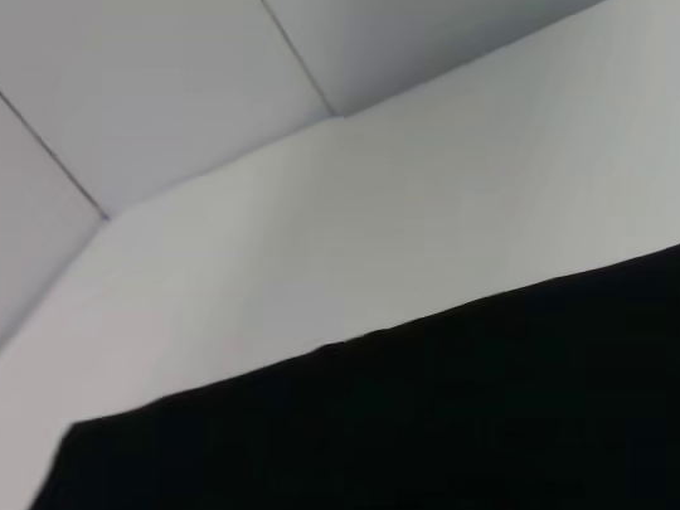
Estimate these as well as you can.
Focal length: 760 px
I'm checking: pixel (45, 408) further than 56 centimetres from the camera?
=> yep
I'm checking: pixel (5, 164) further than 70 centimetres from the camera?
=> yep
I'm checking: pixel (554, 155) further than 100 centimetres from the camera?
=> nope
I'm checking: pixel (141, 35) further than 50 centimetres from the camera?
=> yep
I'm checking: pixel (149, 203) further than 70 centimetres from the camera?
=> yep
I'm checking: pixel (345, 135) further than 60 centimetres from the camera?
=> yep
